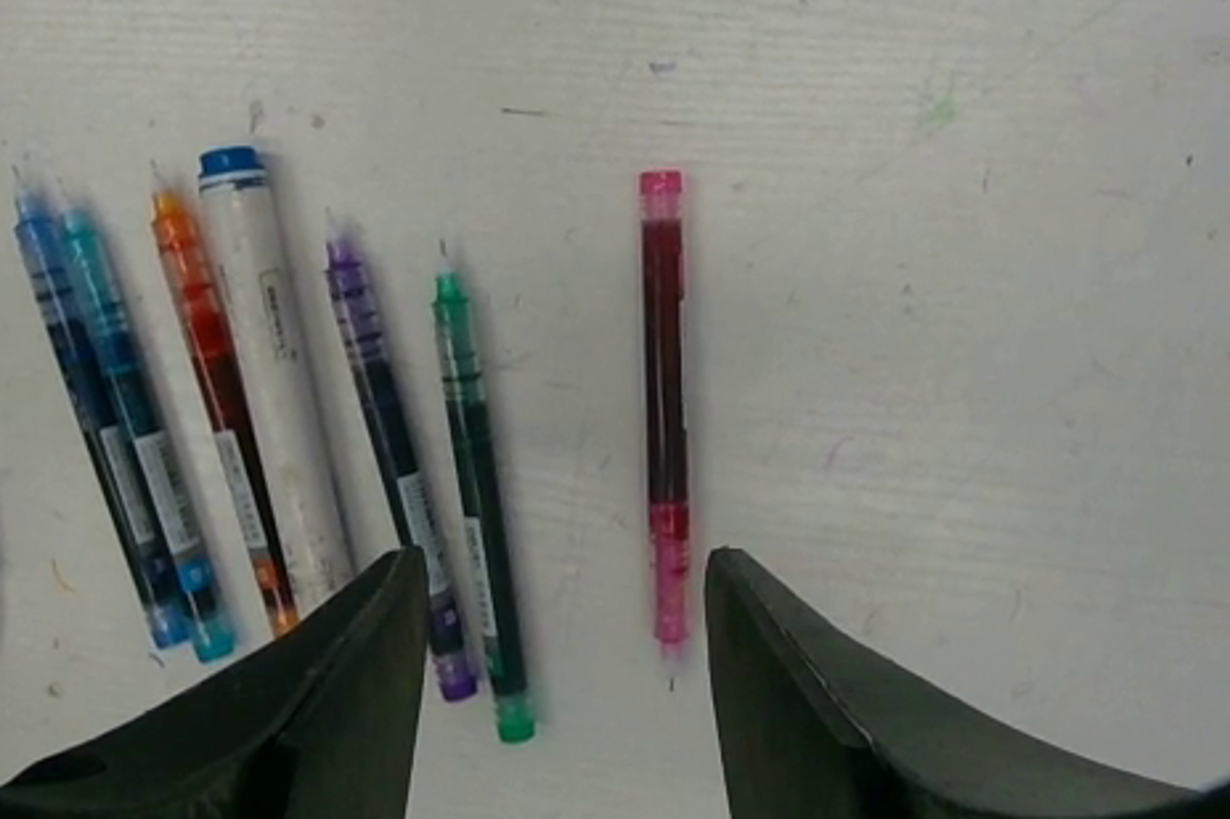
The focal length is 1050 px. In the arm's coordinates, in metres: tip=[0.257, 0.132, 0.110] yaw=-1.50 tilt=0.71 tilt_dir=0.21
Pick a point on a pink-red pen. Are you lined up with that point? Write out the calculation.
Pink-red pen: pixel (666, 409)
Going straight down, the gripper lands at: (615, 400)
Offset right in the image ~ 0.012 m
Offset up in the image ~ -0.001 m
Image right, in the arm's axes = (cos(yaw), sin(yaw)) = (cos(-1.50), sin(-1.50)) = (0.071, -0.997)
Image up, in the arm's axes = (-sin(yaw), cos(yaw)) = (0.997, 0.071)
Move = offset right * image right + offset up * image up = 0.012 * (0.071, -0.997) + (-0.001) * (0.997, 0.071) = (0.000, -0.012) m
New position = tip + move = (0.257, 0.132) + (0.000, -0.012) = (0.257, 0.120) m
Distance to move = sqrt(0.000**2 + (-0.012)**2) = 0.012 m
Lined up (within 0.02 m)? 0.012 < 0.02, so yes
